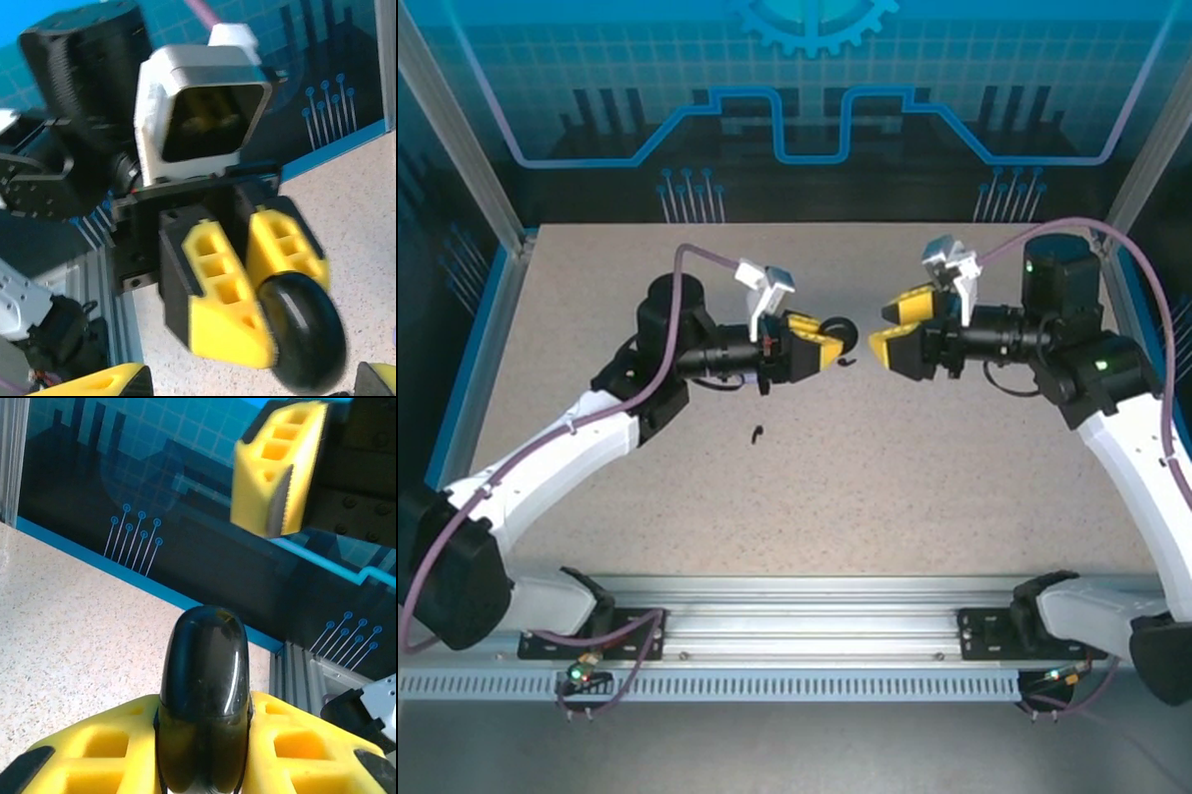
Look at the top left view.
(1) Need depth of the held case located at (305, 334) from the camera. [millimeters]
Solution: 134 mm.
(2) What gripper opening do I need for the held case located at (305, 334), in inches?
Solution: My estimate is 1.0 in.
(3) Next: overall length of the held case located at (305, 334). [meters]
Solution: Around 0.045 m long.
